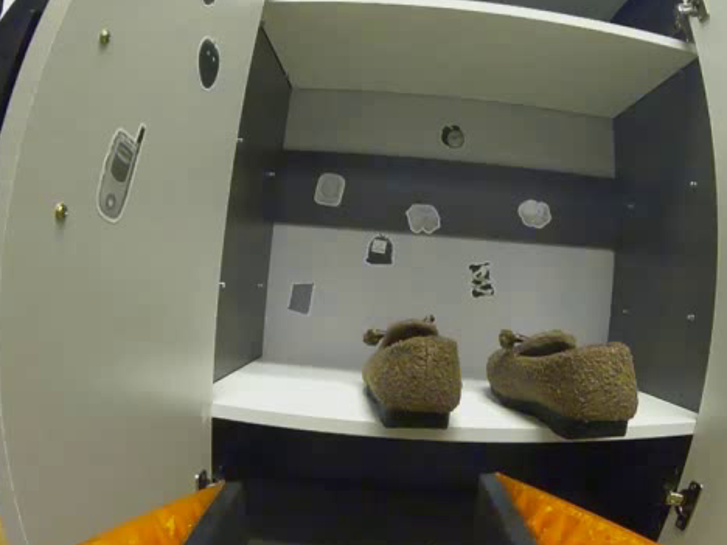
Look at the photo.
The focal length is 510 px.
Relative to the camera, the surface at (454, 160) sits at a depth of 0.708 metres.
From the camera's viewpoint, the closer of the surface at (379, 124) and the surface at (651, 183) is the surface at (651, 183).
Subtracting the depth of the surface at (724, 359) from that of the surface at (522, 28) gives 0.085 metres.
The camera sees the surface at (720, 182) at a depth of 0.409 metres.
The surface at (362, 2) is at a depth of 0.465 metres.
